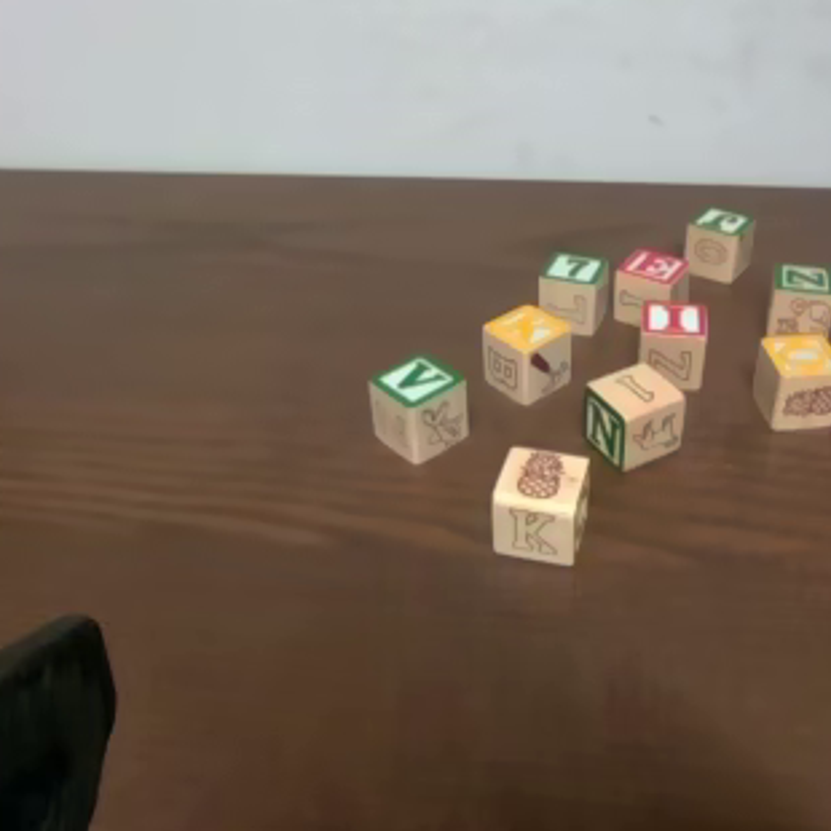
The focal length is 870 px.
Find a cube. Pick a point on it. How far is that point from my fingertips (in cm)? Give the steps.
Where the fingertips would meet: at (515, 668), depth ≈ 9.5 cm
Cube: at (633, 400), depth ≈ 35.1 cm
Ahead = object depth - fingertip depth = 35.1 - 9.5 = 25.6 cm
Right of the fingertips ≈ 4.5 cm
Down from the fingertips ≈ -1.7 cm
Straight-line distance = √(ahead² + right² + down²) = √(25.6² + 4.5² + (-1.7)²) = 26.0 cm
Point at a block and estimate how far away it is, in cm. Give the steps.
Pixel: (419, 398)
Edges: (376, 430), (465, 385)
Span in pixels = √((465 - 376)² + (430 - 385)²) = 100 px
Physical span ≈ 4.3 cm
Depth = focal length × physical span / span in pixels = 870 × 4.3 / 100 = 37.4 cm
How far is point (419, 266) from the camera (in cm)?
50.9
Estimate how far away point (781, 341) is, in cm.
38.4
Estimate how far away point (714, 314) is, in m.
0.463
